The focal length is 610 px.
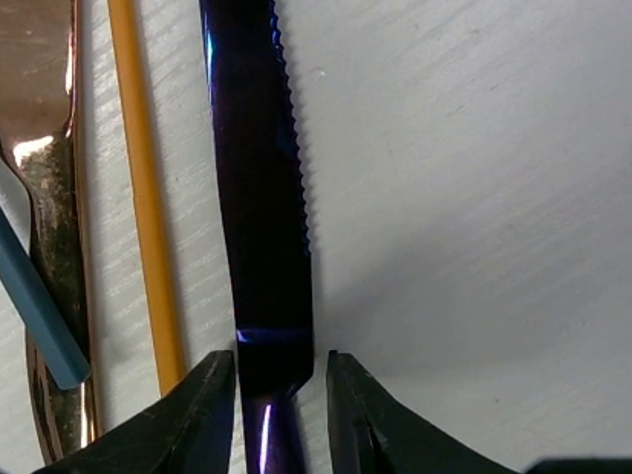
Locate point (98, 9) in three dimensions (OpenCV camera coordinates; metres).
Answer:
(-0.046, -0.048, 0.129)

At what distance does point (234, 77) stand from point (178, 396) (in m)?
0.066

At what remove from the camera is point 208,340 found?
146mm

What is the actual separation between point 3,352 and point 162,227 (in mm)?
56

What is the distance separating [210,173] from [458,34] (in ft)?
0.196

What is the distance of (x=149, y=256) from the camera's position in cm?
13.9

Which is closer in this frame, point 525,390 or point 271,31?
point 271,31

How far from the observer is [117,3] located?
0.414 ft

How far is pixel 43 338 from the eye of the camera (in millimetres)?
134

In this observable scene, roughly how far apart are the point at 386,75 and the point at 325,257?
0.042 m

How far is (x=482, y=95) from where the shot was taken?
13.1 cm

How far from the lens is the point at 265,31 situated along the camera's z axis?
0.414 ft

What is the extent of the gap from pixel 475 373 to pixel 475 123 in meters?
0.059

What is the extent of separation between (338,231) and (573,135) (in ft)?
0.176

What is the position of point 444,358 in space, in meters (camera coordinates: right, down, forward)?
(0.031, 0.029, 0.145)

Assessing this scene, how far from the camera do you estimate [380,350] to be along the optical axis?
5.73 inches

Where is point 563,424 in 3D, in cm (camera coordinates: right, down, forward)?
(6.1, 4.6, 14.9)

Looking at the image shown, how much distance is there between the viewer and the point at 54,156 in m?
0.134

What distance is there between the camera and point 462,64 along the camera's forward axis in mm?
130
